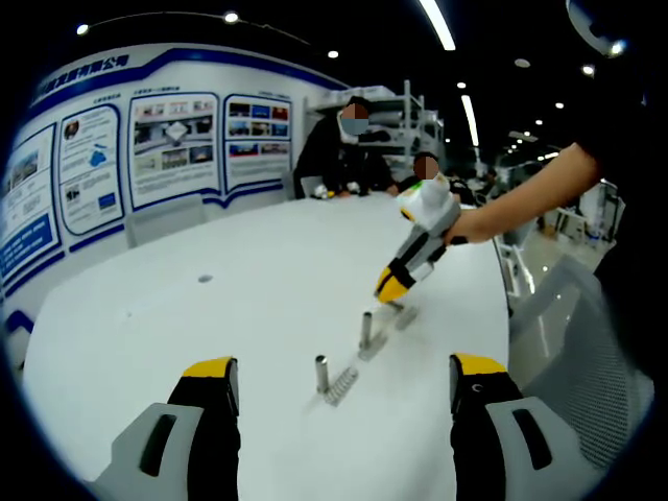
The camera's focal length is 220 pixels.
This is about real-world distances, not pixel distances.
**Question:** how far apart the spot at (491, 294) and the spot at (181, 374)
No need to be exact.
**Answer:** 0.6 m

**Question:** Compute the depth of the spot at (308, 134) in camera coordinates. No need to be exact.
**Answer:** 2.7 m

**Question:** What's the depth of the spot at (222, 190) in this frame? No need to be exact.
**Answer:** 2.0 m

